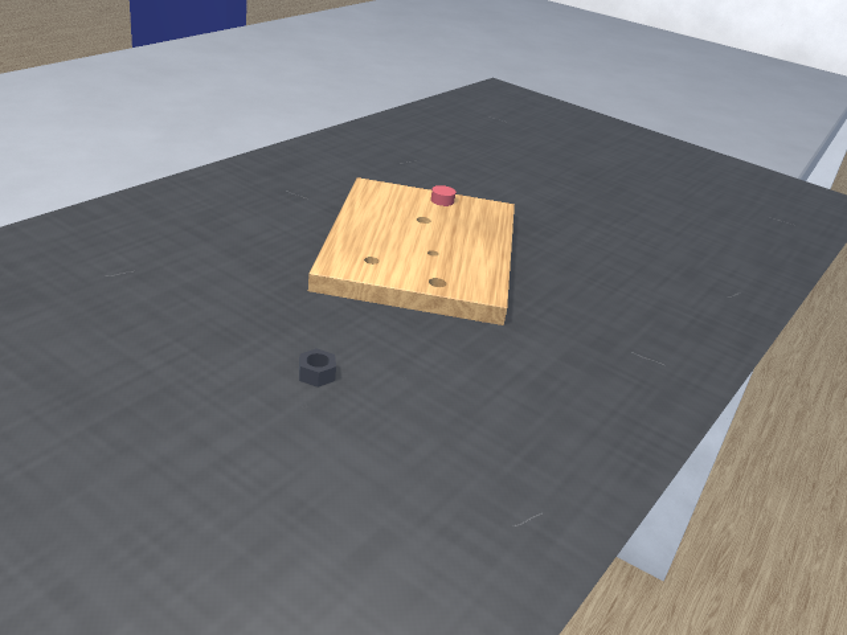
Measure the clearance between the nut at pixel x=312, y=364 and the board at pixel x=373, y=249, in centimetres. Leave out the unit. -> 6.1
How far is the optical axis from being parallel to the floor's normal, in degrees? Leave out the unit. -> 58
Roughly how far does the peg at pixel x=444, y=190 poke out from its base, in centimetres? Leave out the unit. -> 0.7
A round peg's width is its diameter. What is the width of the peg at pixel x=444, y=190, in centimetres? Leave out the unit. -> 1.5
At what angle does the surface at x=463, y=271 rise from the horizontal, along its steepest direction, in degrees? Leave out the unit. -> 0
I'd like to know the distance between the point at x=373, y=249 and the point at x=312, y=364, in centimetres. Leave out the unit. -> 10.5
